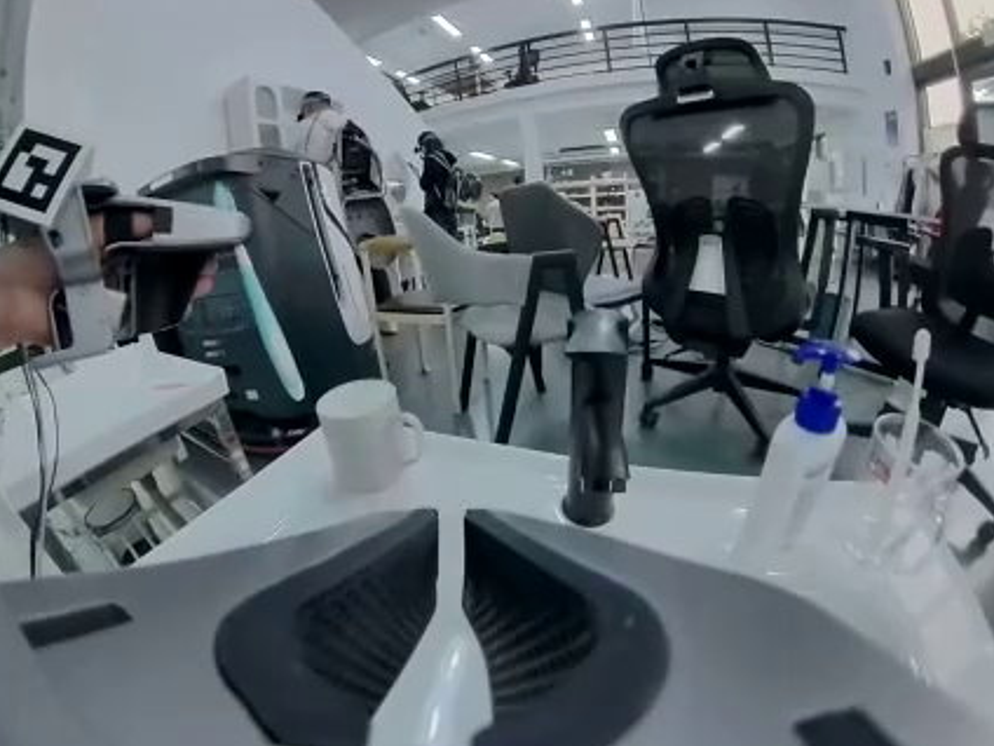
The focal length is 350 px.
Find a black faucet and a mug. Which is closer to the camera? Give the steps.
Black faucet: pixel (598, 334), depth ≈ 22.2 cm
Mug: pixel (376, 439), depth ≈ 32.4 cm
Depths: 22.2 < 32.4
Answer: black faucet
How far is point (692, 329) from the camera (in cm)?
89.1
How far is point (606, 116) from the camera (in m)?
4.569
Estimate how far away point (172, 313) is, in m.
0.240
